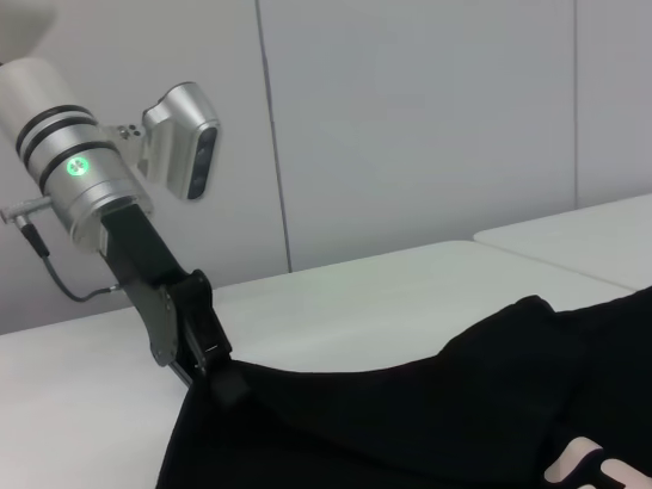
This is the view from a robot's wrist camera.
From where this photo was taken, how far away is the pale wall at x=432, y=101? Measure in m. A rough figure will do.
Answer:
0.89 m.
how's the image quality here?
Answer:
Slightly soft, evenly lit
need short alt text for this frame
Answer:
A silver robot arm with a black gripper at a piece of black fabric over a white table.
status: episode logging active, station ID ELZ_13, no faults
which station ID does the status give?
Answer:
The station ID is ELZ_13.
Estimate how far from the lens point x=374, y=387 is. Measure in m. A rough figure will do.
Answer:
0.47 m.
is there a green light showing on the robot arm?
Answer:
Yes, there's a small round green light on it.
